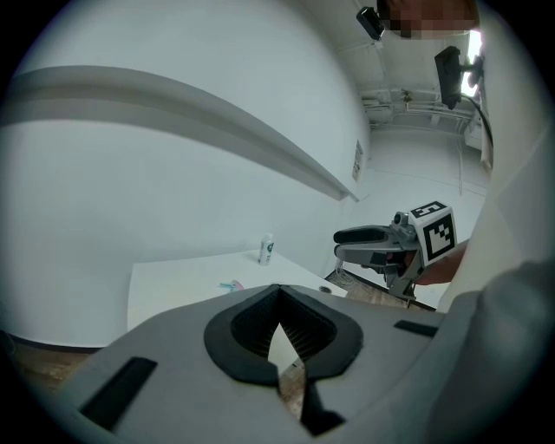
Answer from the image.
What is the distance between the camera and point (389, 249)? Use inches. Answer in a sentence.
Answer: Along the camera's viewing axis, point (389, 249) is 6.1 inches out.
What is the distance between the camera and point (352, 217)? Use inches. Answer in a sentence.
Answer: Along the camera's viewing axis, point (352, 217) is 90.6 inches out.
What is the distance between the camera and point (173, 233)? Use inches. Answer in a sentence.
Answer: Along the camera's viewing axis, point (173, 233) is 20.9 inches out.
